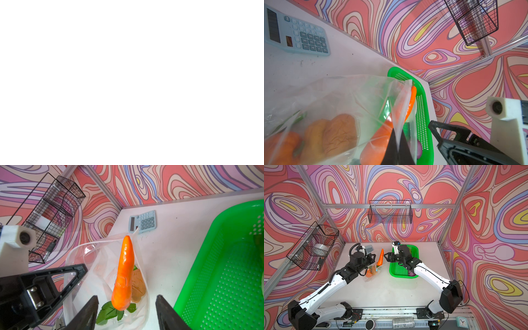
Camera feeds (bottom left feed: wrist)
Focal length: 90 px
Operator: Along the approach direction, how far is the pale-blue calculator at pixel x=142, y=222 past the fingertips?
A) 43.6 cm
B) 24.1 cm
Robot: A) 43.6 cm
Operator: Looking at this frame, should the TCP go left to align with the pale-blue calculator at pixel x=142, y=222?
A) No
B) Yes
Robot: A) No
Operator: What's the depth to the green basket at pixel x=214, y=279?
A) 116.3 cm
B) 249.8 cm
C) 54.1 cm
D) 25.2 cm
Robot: D) 25.2 cm
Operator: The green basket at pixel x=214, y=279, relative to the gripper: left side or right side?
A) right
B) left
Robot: A) right
